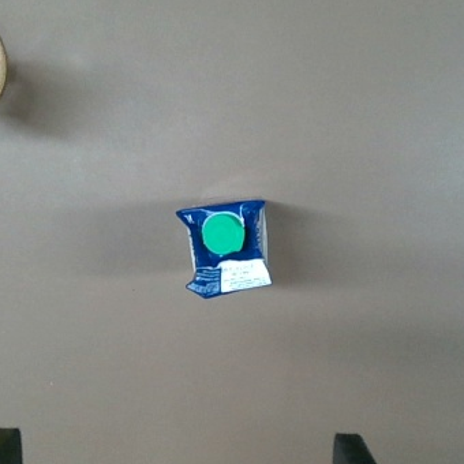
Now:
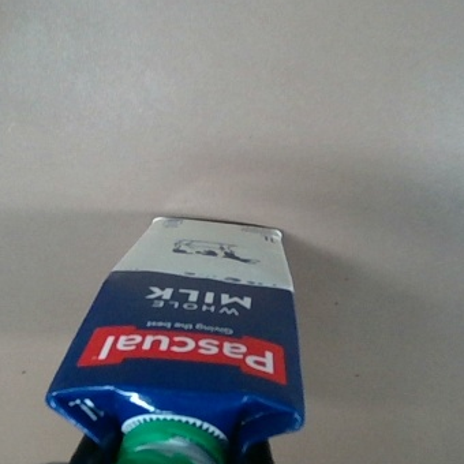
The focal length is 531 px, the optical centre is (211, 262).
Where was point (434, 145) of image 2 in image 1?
[341, 135]
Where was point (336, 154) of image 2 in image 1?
[290, 146]
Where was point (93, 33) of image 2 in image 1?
[159, 101]
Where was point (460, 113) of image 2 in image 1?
[351, 117]
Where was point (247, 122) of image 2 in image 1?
[242, 135]
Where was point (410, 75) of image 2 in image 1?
[322, 101]
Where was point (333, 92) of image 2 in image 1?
[284, 115]
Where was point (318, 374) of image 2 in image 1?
[300, 271]
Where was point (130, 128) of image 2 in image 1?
[182, 147]
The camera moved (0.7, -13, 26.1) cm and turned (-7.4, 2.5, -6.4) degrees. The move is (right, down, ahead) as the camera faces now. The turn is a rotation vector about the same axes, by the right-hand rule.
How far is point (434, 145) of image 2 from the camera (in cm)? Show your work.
Same point in image 1: (341, 135)
Lens distortion: small
With the camera's turn undone = (341, 135) rotated by (7.4, -2.5, 6.4) degrees = (339, 76)
Disparity in x = 339 - 434 = -95 px
Pixels from centre = 339 - 211 = 128 px
Depth = (focal length × move right - pixels from centre × move ahead) / disparity = (531 × 0.7 - 128 × 26.1) / (-95) = (371.7 - 3340.8) / (-95) = -2969.1 / (-95) = 31.3 cm
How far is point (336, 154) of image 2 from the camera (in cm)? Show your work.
Same point in image 1: (290, 146)
Lens distortion: small
With the camera's turn undone = (290, 146) rotated by (7.4, -2.5, 6.4) degrees = (286, 81)
Disparity in y = 81 - 154 = -73 px
Pixels from centre = 81 - 262 = -181 px
Depth = (focal length × move down - pixels from centre × move ahead) / disparity = (531 × (-13) - (-181) × 26.1) / (-73) = (-6903 - (-4724.1)) / (-73) = -2178.9 / (-73) = 29.8 cm
